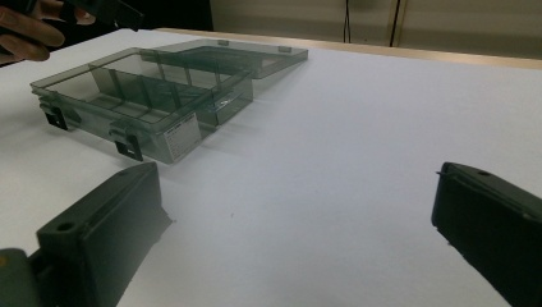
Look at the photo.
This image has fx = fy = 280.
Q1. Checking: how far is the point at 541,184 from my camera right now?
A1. approximately 0.180 m

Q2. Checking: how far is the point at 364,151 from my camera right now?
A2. approximately 0.223 m

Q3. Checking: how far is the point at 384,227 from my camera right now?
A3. approximately 0.166 m

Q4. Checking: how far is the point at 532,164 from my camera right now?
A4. approximately 0.195 m

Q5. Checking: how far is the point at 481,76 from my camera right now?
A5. approximately 0.307 m

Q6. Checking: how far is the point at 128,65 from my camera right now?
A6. approximately 0.367 m

